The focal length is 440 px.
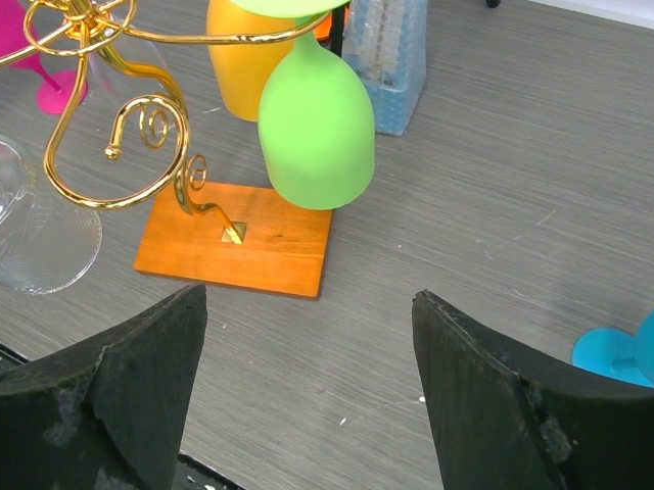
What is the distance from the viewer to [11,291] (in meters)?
0.509

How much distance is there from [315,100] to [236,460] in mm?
353

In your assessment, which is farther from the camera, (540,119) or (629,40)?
(629,40)

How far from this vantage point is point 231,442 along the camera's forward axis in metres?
0.434

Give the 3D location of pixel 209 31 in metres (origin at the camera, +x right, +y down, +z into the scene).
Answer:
(-0.084, -0.152, 0.311)

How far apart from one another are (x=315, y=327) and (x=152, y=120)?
10.52 inches

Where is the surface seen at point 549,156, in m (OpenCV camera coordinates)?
(0.261, -0.104, 0.525)

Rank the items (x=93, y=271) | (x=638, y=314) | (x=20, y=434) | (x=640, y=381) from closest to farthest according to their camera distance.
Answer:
(x=20, y=434), (x=640, y=381), (x=638, y=314), (x=93, y=271)

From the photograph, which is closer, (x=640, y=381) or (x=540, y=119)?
(x=640, y=381)

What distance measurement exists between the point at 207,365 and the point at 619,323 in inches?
16.73

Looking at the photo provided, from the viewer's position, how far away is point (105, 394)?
79mm

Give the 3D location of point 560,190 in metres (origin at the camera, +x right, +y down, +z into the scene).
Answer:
(0.266, -0.062, 0.509)

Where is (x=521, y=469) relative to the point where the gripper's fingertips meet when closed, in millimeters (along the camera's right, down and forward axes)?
(39, 19, -77)

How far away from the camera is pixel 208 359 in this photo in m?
0.465

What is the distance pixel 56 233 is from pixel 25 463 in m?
0.198

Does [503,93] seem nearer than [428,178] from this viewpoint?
No

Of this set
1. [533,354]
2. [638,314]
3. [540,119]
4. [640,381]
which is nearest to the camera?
[533,354]

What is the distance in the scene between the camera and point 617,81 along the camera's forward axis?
558mm

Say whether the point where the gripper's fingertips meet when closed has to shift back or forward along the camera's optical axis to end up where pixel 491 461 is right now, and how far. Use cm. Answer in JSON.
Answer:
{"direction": "back", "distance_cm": 6.5}

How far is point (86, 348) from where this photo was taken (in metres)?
0.091

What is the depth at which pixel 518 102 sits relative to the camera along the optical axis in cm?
55.7

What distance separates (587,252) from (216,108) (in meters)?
0.481

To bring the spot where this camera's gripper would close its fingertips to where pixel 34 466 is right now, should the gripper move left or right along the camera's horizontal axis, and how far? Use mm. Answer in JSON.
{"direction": "left", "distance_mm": 34}

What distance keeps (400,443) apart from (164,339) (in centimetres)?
37.3

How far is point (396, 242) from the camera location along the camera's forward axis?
19.65 inches

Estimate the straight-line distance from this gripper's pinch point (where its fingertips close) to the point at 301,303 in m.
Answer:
0.335

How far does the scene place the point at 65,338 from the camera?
0.484 meters
